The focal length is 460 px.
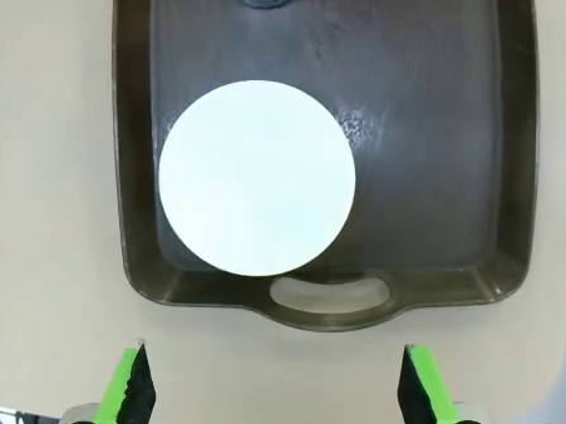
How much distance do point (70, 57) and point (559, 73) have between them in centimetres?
36.5

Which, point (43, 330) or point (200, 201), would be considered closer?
point (200, 201)

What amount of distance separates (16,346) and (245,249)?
250mm

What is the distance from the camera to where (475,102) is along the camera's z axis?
0.296 meters

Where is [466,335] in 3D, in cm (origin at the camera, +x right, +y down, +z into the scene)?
(14.6, 9.7, 33.2)

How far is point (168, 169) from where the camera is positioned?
256 mm

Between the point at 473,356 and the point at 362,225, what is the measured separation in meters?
0.149

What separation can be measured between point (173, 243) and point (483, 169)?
229 millimetres

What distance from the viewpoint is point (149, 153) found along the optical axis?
30.7cm

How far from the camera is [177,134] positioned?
0.252 m

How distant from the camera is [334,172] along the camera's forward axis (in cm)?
25.6

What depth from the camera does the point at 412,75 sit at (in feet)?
0.964

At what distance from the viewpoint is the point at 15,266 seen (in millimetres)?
332

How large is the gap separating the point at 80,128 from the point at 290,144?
16.4 cm

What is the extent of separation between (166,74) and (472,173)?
22.5 centimetres

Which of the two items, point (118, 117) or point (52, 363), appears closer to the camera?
point (118, 117)

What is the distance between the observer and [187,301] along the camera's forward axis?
0.304 m

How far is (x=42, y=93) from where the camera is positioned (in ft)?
0.999

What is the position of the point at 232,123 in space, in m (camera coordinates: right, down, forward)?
(-0.028, -0.050, 0.251)

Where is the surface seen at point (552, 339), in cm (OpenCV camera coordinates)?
(23.1, 10.6, 33.2)

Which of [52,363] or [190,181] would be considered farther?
[52,363]
